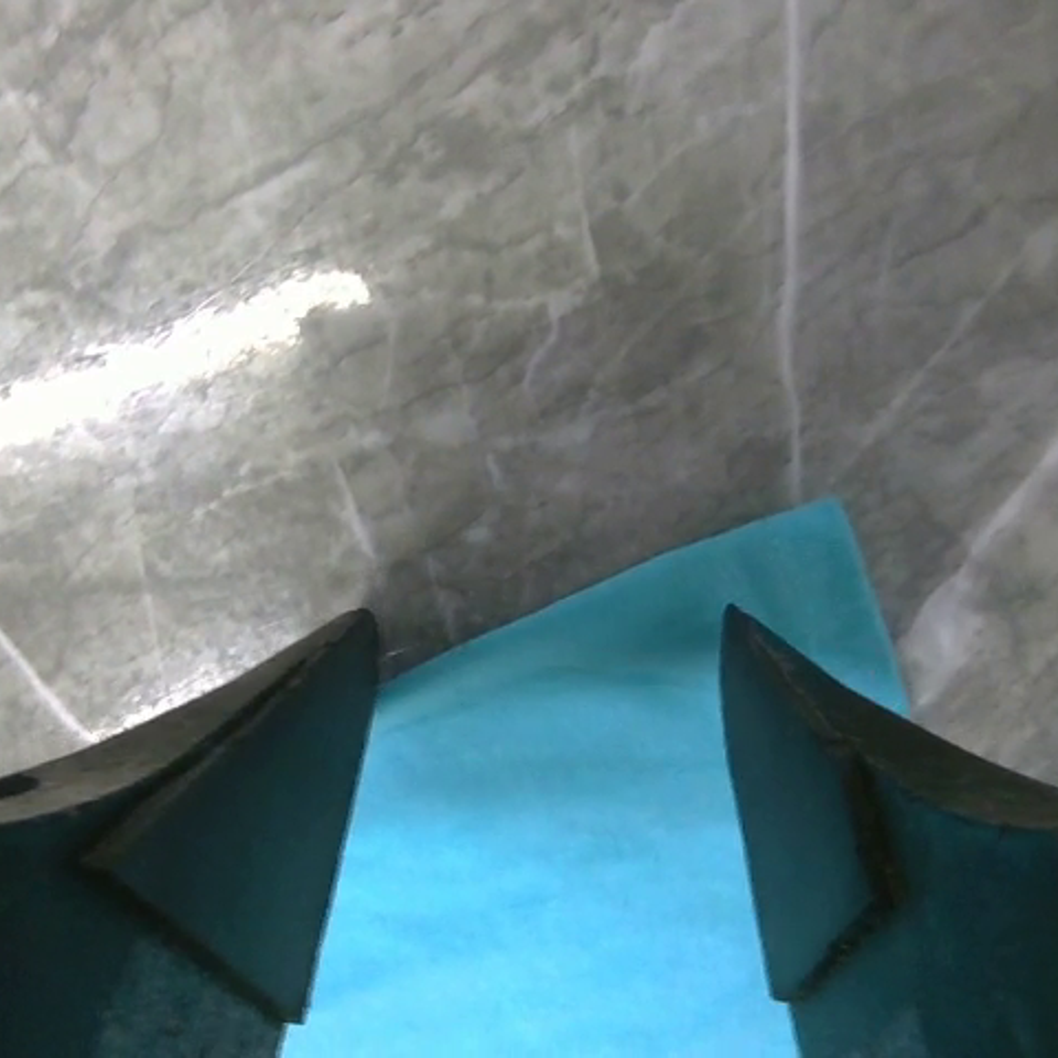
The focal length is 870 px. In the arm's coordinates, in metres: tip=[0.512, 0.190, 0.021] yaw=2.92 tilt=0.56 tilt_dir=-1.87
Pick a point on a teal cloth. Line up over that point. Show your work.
Teal cloth: pixel (545, 887)
Spot straight below the gripper: (543, 622)
Error right in the picture ≈ 0.000 m
Error up in the picture ≈ -0.058 m
Picture right, in the arm's axes = (cos(yaw), sin(yaw)) = (cos(2.92), sin(2.92)) = (-0.976, 0.220)
Picture up, in the arm's axes = (-sin(yaw), cos(yaw)) = (-0.220, -0.976)
Move = error right × picture right + error up × picture up = 0.000 × (-0.976, 0.220) + (-0.058) × (-0.220, -0.976) = (0.013, 0.057) m
New position = tip + move = (0.512, 0.190) + (0.013, 0.057) = (0.525, 0.247) m
Distance to move = √(0.013² + 0.057²) = 0.058 m
Already lined up (within 0.02 m)? 0.058 ≥ 0.02, so no
